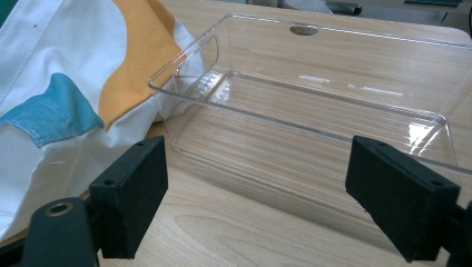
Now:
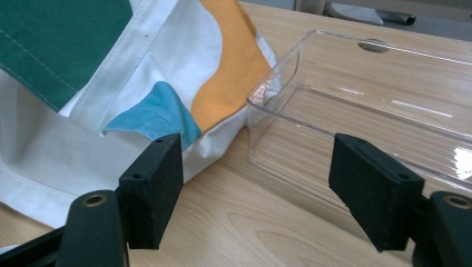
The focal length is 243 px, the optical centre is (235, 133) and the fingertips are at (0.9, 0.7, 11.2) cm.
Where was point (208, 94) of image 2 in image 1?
[117, 83]
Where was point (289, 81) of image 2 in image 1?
[212, 67]
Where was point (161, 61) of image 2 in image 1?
[68, 55]
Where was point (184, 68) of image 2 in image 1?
[91, 59]
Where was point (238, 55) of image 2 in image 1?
[144, 41]
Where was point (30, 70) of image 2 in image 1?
out of view
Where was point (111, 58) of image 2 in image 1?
out of view
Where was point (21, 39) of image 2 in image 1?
out of view
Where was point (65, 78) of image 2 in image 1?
out of view
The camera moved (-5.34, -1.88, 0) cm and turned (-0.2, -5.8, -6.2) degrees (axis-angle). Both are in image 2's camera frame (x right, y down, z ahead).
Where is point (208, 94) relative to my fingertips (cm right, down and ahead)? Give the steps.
In image 1: (117, 83)
Lens distortion: small
With the camera's turn undone = (117, 83) rotated by (0.2, 5.8, 6.2) degrees = (152, 74)
Parallax in x = 152 - 208 = -56 px
Pixels from centre = 152 - 235 = -83 px
Depth = (focal length × move right - pixels from centre × move ahead) / parallax = (243 × (-5.34) - (-83) × 0) / (-56) = (-1297.62 - 0) / (-56) = -1297.62 / (-56) = 23.2 cm
Right of the camera = (x - centre x) × depth / focal length = (208 - 235) × 23.2 / 243 = -2.6 cm
Down from the camera = (y - centre y) × depth / focal length = (94 - 133) × 23.2 / 243 = -3.7 cm
Offset = (right, down, depth) - fingertips = (-2.6, -3.7, 23.2) - (0.9, 0.7, 11.2) = (-3.5, -4.4, 12.0) cm
Between the fingers? no
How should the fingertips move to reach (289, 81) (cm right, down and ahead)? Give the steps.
In image 1: (212, 67)
Lens distortion: small
With the camera's turn undone = (212, 67) rotated by (0.2, 5.8, 6.2) degrees = (244, 66)
Parallax in x = 244 - 289 = -45 px
Pixels from centre = 244 - 235 = 9 px
Depth = (focal length × move right - pixels from centre × move ahead) / parallax = (243 × (-5.34) - 9 × 0) / (-45) = (-1297.62 - 0) / (-45) = -1297.62 / (-45) = 28.8 cm
Right of the camera = (x - centre x) × depth / focal length = (289 - 235) × 28.8 / 243 = 6.4 cm
Down from the camera = (y - centre y) × depth / focal length = (81 - 133) × 28.8 / 243 = -6.2 cm
Offset = (right, down, depth) - fingertips = (6.4, -6.2, 28.8) - (0.9, 0.7, 11.2) = (5.5, -6.9, 17.6) cm
Between the fingers? no
